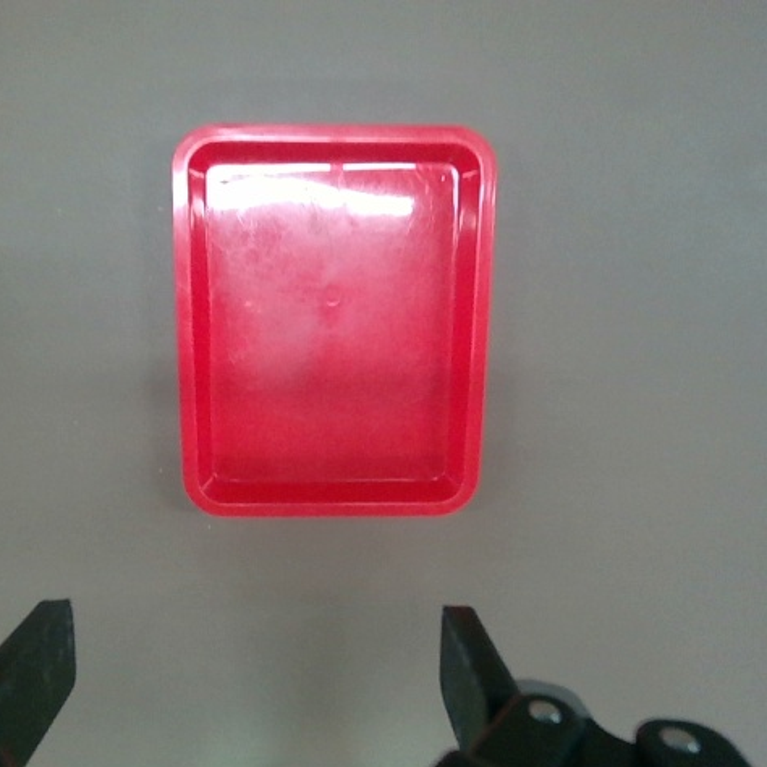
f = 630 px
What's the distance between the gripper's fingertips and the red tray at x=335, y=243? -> Roughly 425 mm.
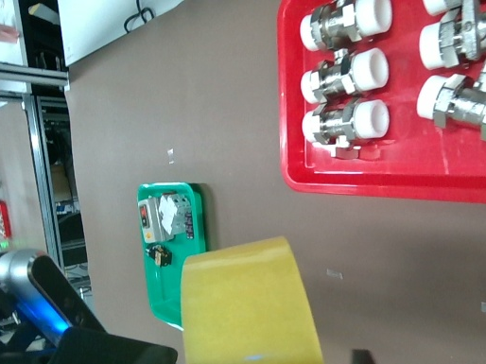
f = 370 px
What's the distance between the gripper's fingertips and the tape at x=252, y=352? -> Roughly 8 mm.
